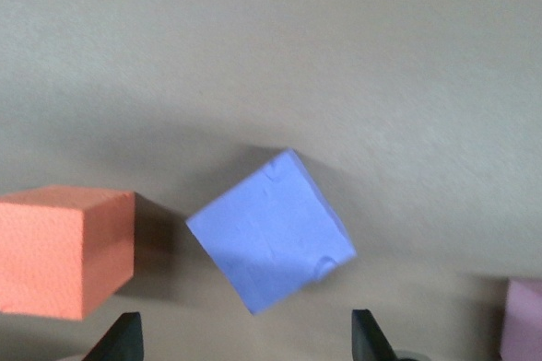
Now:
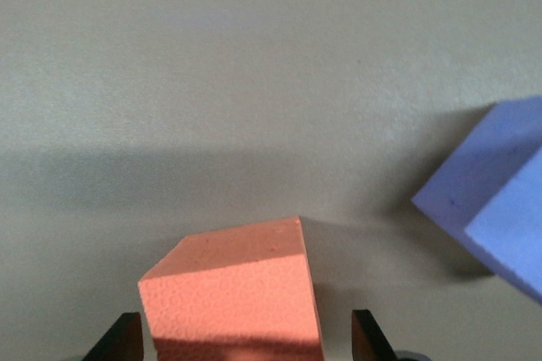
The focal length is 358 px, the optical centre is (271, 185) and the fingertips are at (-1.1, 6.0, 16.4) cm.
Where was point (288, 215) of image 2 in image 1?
[127, 189]
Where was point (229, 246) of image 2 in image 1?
[59, 196]
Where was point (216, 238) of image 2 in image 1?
[64, 190]
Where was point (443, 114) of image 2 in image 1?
[246, 146]
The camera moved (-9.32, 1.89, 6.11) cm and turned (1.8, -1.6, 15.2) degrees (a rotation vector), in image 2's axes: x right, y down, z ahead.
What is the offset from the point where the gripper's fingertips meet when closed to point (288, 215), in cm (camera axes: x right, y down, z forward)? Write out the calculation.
Same point in image 1: (127, 189)
Lens distortion: small
With the camera's turn undone = (127, 189) rotated by (-1.8, 1.6, -15.2) degrees = (146, 236)
Parallax in x = 146 - 288 = -142 px
Pixels from centre = 146 - 271 = -125 px
Depth = (focal length * move right - pixels from centre * move ahead) / parallax = (358 * (-9.32) - (-125) * 6.11) / (-142) = (-3336.56 - (-763.75)) / (-142) = -2572.81 / (-142) = 18.1 cm
Right of the camera = (x - centre x) * depth / focal length = (288 - 271) * 18.1 / 358 = 0.9 cm
Down from the camera = (y - centre y) * depth / focal length = (215 - 185) * 18.1 / 358 = 1.5 cm
Offset = (right, down, depth) - fingertips = (0.9, 1.5, 18.1) - (-1.1, 6.0, 16.4) = (2.0, -4.5, 1.7) cm
Between the fingers? no
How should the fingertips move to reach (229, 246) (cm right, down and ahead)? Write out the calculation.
Same point in image 1: (59, 196)
Lens distortion: small
With the camera's turn undone = (59, 196) rotated by (-1.8, 1.6, -15.2) degrees = (83, 260)
Parallax in x = 83 - 229 = -146 px
Pixels from centre = 83 - 271 = -188 px
Depth = (focal length * move right - pixels from centre * move ahead) / parallax = (358 * (-9.32) - (-188) * 6.11) / (-146) = (-3336.56 - (-1148.68)) / (-146) = -2187.88 / (-146) = 15.0 cm
Right of the camera = (x - centre x) * depth / focal length = (229 - 271) * 15.0 / 358 = -1.8 cm
Down from the camera = (y - centre y) * depth / focal length = (246 - 185) * 15.0 / 358 = 2.6 cm
Offset = (right, down, depth) - fingertips = (-1.8, 2.6, 15.0) - (-1.1, 6.0, 16.4) = (-0.7, -3.4, -1.4) cm
Between the fingers? no
